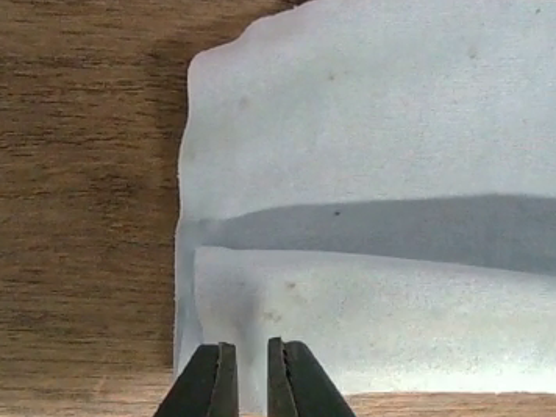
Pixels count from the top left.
| deeper object, pixel <250, 27> vs pixel <542, 336> | pixel <542, 336> |
| pixel <138, 185> depth estimate | 105 mm |
| pixel <261, 60> range from camera | 101 mm |
| d(pixel <416, 119>, pixel <470, 233>) | 26 mm |
| pixel <299, 291> observed depth | 111 mm |
| lens-to-pixel <470, 233> distance | 121 mm |
